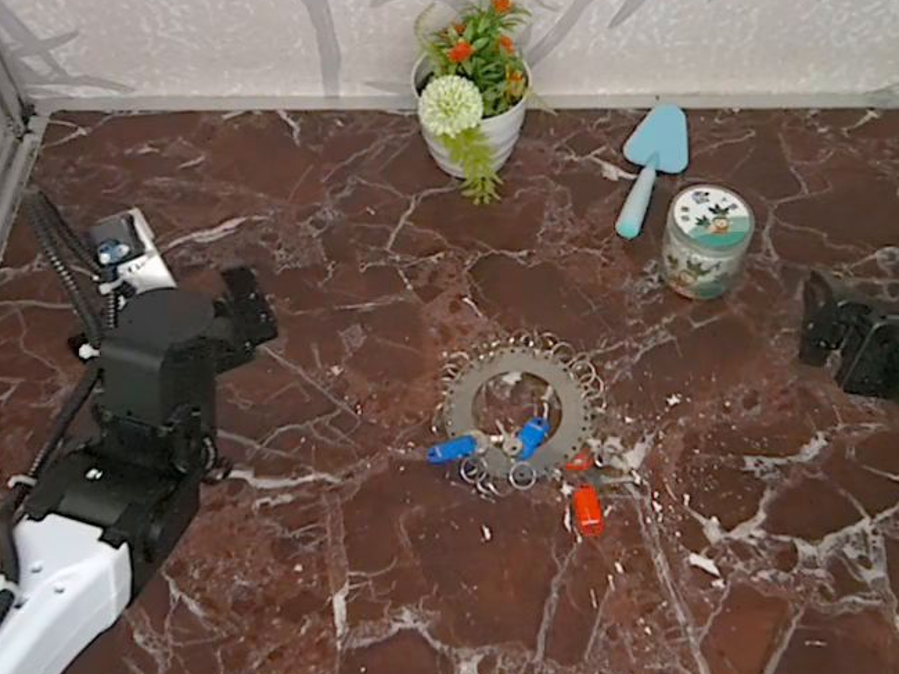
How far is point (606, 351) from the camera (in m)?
1.03
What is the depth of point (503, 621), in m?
0.85
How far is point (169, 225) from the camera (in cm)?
113.0
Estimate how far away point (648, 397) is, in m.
0.99
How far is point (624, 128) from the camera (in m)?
1.23
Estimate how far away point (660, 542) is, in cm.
89.7
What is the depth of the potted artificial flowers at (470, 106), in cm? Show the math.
Endpoints: (470, 10), (470, 201)
Physical size ≈ 20.4 cm
Apparent size = 201 - 10 = 191 px
Focal length ≈ 1020 px
Depth = focal length · physical size / apparent size = 1020 · 20.4 / 191 = 108.9 cm
